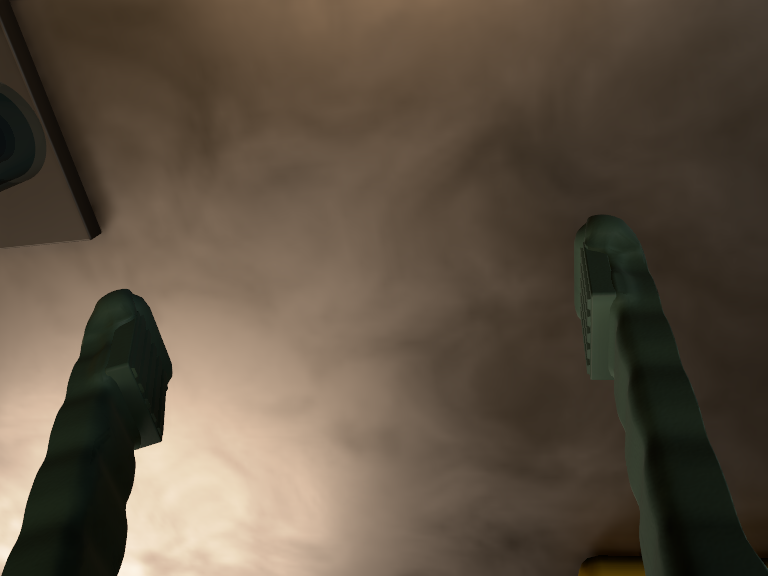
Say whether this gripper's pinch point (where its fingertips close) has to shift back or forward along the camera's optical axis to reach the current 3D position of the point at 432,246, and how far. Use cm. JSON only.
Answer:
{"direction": "forward", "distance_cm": 3.7}

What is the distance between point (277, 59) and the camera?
0.628ft

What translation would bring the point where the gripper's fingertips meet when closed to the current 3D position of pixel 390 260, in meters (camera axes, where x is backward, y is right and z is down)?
(-0.043, 0.008, -0.014)

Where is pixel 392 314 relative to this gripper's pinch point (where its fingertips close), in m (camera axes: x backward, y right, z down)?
(-0.053, 0.009, 0.007)

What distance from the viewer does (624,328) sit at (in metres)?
0.12

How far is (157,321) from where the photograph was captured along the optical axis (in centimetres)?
25.0

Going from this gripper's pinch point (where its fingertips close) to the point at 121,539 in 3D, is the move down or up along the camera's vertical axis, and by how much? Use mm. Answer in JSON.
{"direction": "down", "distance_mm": 47}

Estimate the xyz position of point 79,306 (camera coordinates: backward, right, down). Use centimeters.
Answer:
(-25.3, -13.3, 0.8)

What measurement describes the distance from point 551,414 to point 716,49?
0.14 metres

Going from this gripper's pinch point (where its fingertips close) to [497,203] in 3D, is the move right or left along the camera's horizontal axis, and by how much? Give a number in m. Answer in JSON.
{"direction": "right", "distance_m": 0.046}

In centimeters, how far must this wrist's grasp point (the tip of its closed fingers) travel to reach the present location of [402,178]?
5.1

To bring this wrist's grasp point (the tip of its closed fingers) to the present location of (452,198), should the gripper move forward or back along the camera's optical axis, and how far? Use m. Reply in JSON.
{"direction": "forward", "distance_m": 0.028}

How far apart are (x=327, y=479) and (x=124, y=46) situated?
0.20 m

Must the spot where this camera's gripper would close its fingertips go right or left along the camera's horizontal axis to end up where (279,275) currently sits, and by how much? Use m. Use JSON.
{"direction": "left", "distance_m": 0.036}

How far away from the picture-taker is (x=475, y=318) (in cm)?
22.5

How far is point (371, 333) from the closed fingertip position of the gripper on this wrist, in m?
0.06

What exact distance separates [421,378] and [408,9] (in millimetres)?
140

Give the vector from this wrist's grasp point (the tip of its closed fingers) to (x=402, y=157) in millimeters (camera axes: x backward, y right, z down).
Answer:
(-24, 12, -48)

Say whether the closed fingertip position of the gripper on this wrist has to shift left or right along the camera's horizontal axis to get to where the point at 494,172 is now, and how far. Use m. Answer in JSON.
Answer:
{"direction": "right", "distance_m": 0.044}

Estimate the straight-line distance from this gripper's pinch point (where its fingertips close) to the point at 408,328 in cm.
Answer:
5.9
